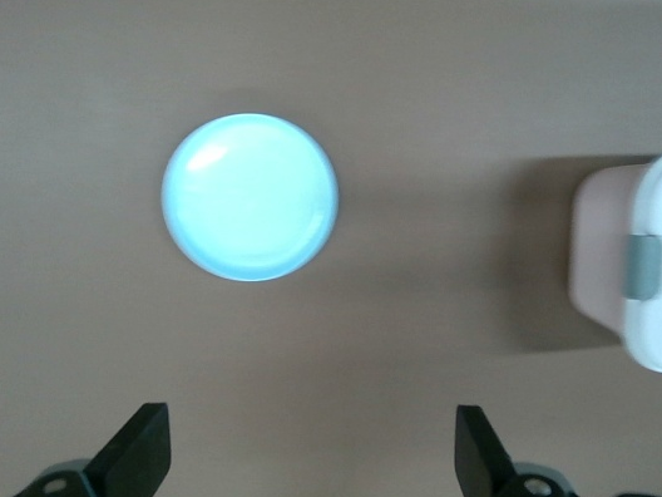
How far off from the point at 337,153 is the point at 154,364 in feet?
1.079

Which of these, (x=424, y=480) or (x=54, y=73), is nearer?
(x=54, y=73)

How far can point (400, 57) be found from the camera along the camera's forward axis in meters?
0.559

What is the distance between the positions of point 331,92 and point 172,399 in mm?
409

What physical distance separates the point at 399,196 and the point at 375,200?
0.097 ft

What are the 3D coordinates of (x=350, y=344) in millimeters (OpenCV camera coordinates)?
(24, 119, 606)

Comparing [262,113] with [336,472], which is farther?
[336,472]

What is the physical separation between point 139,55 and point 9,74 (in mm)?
133

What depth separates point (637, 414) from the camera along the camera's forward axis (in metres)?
0.682

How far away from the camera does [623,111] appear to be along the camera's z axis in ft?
1.988

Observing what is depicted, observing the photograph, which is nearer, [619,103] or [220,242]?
[220,242]

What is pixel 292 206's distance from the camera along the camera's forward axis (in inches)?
22.11

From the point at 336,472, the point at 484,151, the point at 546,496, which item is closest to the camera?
the point at 546,496

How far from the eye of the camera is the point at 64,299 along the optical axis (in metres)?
0.552

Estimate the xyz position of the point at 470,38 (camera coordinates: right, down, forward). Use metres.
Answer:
(0.165, -0.248, 0.566)

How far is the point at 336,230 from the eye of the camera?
58.2cm

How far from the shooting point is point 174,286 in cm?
56.7

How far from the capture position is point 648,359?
1.615 ft

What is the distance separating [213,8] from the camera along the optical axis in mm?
526

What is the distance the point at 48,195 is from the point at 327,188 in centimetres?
30.6

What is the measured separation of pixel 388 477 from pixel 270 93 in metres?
0.509

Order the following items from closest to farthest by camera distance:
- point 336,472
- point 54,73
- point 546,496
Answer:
point 546,496 < point 54,73 < point 336,472

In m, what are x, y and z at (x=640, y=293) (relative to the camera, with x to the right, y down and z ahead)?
(0.308, 0.044, 0.474)
